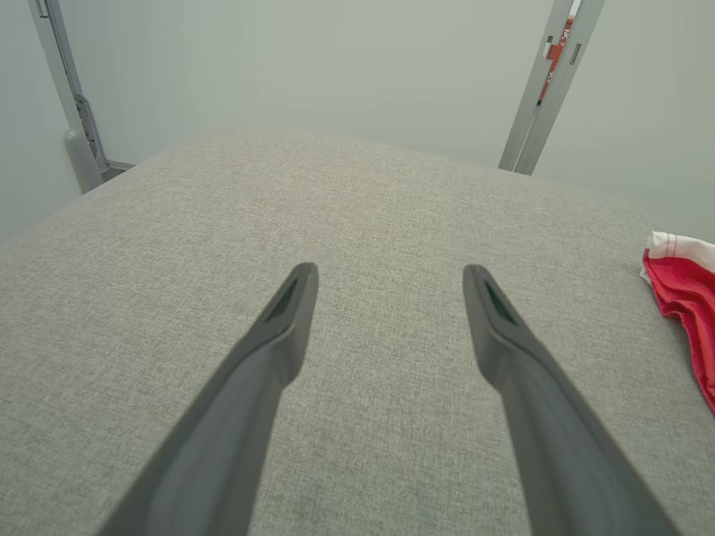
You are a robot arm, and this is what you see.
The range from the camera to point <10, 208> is 23.3 inches.
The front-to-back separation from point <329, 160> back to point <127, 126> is 19.6 inches.
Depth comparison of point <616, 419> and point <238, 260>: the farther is point <238, 260>.
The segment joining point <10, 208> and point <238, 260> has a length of 23.2 inches.
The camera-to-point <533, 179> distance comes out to 17.0 inches.
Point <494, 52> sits 25.0 inches from the camera.
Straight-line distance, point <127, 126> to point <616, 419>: 42.8 inches.
